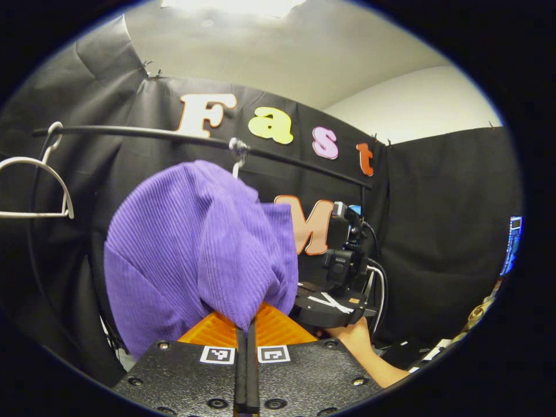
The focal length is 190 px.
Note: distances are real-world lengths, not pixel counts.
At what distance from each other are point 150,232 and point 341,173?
38.81 inches

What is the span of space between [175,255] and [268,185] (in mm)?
650

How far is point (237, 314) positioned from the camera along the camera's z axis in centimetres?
9.1

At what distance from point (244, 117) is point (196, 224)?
81.1 centimetres

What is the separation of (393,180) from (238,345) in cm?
109.4

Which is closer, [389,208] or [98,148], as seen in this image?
[98,148]

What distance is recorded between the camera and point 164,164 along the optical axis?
579mm

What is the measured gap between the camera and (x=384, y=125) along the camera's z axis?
4.674ft

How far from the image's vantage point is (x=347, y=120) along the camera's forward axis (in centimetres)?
193.5

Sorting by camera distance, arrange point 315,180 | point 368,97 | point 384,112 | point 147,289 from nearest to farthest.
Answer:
1. point 147,289
2. point 315,180
3. point 384,112
4. point 368,97

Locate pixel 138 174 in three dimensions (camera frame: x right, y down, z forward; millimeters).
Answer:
(-497, -145, 518)

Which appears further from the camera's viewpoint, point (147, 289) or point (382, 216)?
point (382, 216)

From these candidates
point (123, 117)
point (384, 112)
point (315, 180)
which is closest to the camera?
point (123, 117)

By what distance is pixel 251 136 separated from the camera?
0.746 metres

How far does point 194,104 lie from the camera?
2.136 ft

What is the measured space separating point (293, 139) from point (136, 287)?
894 mm

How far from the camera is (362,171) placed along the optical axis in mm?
1042

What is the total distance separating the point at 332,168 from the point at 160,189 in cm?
92.1

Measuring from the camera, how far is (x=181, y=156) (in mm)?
614

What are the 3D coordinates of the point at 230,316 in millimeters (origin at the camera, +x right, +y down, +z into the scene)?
(-25, 74, 91)

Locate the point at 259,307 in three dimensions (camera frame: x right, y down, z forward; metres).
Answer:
(-0.010, 0.077, 0.110)

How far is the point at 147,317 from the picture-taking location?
8.0cm

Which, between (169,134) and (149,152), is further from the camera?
(149,152)
